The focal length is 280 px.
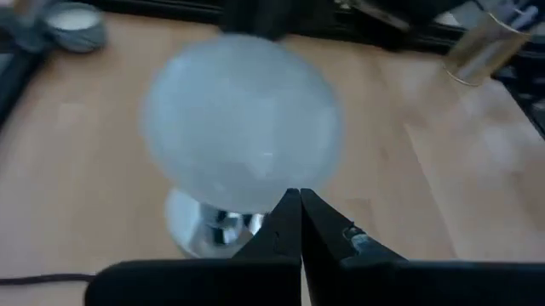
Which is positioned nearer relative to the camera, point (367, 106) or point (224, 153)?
point (224, 153)

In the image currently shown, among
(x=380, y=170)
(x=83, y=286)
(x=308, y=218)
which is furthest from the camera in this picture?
(x=380, y=170)

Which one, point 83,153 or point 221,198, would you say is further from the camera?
point 83,153

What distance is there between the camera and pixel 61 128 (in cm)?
26.9

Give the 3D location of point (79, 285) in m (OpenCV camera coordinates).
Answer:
(-0.148, 0.099, 0.208)

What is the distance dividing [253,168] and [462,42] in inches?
20.28

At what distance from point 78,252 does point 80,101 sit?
0.159 meters

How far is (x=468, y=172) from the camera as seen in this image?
34.8 centimetres

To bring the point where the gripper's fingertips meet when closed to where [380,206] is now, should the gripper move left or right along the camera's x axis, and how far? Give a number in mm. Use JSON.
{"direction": "right", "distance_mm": 104}

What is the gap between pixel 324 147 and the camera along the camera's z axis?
13.3 centimetres

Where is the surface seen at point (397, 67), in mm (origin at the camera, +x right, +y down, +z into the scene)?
(193, -138, 432)

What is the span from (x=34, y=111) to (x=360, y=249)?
0.340 metres

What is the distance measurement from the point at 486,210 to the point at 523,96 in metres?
0.268

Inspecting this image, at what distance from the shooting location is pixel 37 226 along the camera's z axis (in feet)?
0.728

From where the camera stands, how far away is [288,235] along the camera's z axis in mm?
70

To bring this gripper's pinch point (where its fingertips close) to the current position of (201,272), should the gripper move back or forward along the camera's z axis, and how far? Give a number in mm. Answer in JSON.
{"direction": "back", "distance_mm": 74}

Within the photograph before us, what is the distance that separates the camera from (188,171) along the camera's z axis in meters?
0.120

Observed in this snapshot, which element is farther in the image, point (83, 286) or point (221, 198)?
point (83, 286)

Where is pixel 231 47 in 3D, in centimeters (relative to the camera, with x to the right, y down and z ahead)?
(-2.3, -5.7, 14.4)

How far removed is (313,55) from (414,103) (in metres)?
0.161

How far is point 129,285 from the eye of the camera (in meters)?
0.036

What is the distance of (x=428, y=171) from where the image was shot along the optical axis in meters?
0.336

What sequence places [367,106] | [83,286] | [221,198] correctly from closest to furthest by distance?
[221,198], [83,286], [367,106]

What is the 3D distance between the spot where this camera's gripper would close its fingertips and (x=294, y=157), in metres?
0.028

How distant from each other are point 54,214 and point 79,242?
0.113 feet

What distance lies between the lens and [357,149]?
0.331 m

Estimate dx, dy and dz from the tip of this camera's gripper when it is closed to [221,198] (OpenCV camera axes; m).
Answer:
(-0.033, 0.000, 0.011)
